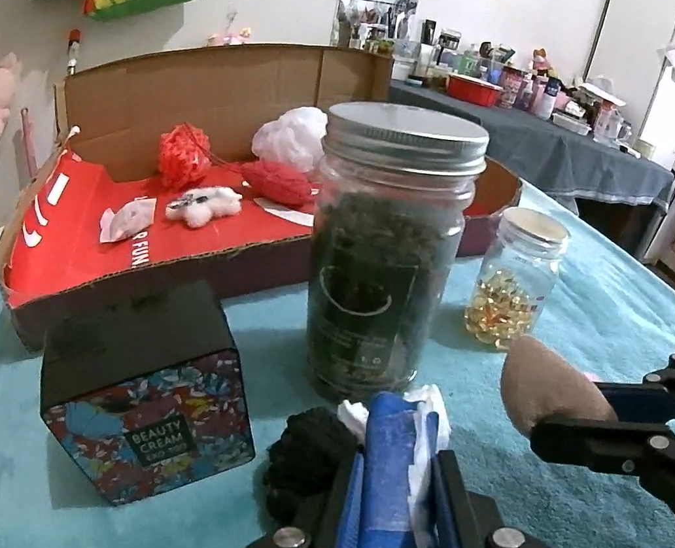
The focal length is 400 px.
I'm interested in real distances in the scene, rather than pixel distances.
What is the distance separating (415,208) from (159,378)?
9.3 centimetres

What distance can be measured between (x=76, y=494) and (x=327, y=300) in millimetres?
137

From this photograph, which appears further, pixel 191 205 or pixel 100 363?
pixel 191 205

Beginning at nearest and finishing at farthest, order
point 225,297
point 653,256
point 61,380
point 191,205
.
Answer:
point 61,380 < point 225,297 < point 191,205 < point 653,256

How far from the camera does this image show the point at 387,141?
0.114 metres

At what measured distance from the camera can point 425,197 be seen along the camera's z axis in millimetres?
122

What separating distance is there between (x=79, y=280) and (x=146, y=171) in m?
0.211

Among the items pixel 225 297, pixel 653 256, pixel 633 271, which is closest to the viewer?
pixel 225 297

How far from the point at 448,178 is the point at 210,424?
0.113m

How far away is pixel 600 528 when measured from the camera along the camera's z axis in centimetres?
12.3

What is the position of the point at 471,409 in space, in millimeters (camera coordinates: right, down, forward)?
(66, 66, 181)

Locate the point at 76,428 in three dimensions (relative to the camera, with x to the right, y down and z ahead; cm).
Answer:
(-8.3, 4.1, 9.8)

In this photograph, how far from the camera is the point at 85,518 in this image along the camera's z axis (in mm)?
117

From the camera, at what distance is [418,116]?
13.5 cm

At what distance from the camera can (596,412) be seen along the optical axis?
115mm

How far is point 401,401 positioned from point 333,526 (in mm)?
59

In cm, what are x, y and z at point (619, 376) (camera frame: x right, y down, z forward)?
(18.4, 6.0, 20.9)

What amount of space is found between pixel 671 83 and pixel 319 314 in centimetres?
202.9

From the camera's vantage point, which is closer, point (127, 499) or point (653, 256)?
point (127, 499)

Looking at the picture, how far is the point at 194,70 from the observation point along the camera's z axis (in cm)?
36.6

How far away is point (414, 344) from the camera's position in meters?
0.164

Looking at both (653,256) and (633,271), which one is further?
(653,256)

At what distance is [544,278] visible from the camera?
0.640 ft
